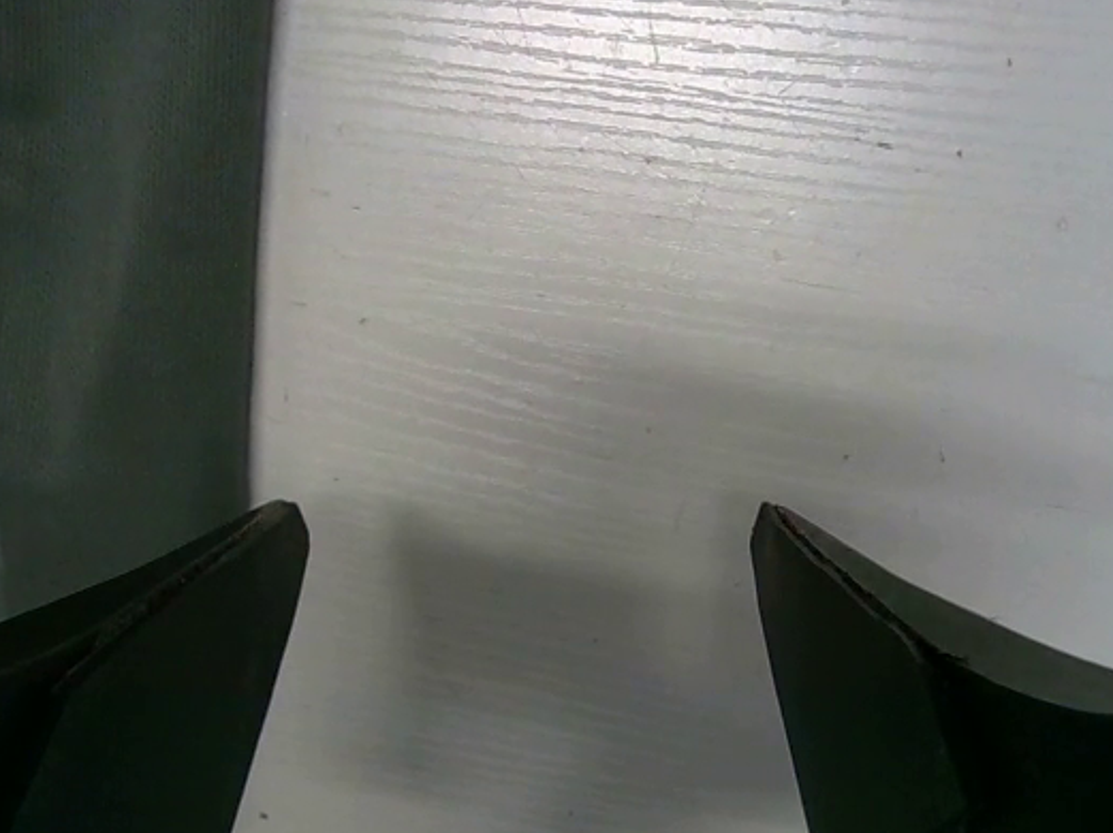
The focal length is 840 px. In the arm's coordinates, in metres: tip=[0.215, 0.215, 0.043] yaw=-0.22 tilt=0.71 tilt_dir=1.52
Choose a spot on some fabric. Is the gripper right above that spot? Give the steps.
Fabric: at (75, 52)
Where the gripper would land: (555, 481)
Error right in the picture ≈ -0.099 m
Error up in the picture ≈ 0.089 m
Picture right, in the arm's axes = (cos(yaw), sin(yaw)) = (cos(-0.22), sin(-0.22)) = (0.976, -0.218)
Picture up, in the arm's axes = (-sin(yaw), cos(yaw)) = (0.218, 0.976)
Move = error right × picture right + error up × picture up = -0.099 × (0.976, -0.218) + 0.089 × (0.218, 0.976) = (-0.077, 0.108) m
Goal = tip + move = (0.215, 0.215) + (-0.077, 0.108) = (0.138, 0.323) m
Distance to move = √((-0.077)² + 0.108²) = 0.133 m
Lined up (within 0.02 m)? 0.133 ≥ 0.02, so no
